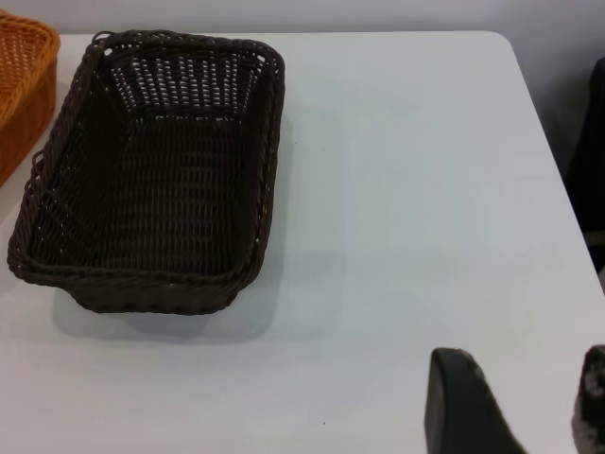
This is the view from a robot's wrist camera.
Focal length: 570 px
Along the optical axis, the spot at (536, 50) is offset behind the spot at (564, 201) by 24 cm.
Along the optical axis, the spot at (524, 245) is offset behind the spot at (253, 402) by 9 cm.
Along the optical axis, the spot at (302, 28) is offset behind the spot at (158, 53) by 17 cm.
